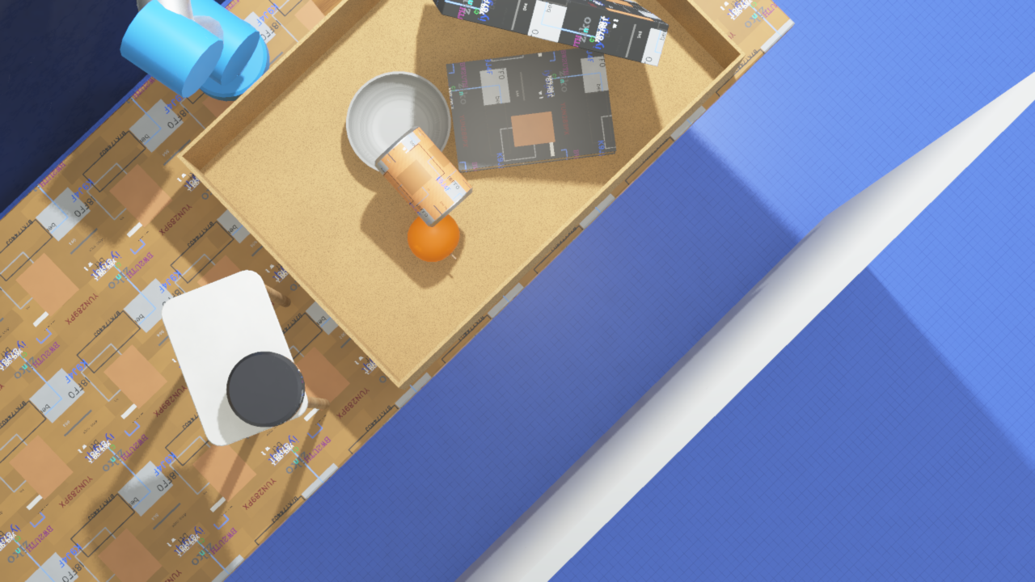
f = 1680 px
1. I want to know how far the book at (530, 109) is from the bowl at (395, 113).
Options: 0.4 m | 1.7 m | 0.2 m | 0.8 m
0.2 m
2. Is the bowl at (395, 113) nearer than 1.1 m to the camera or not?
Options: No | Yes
No
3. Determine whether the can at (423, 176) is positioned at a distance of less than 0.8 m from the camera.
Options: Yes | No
No
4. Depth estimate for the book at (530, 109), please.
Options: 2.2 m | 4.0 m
2.2 m
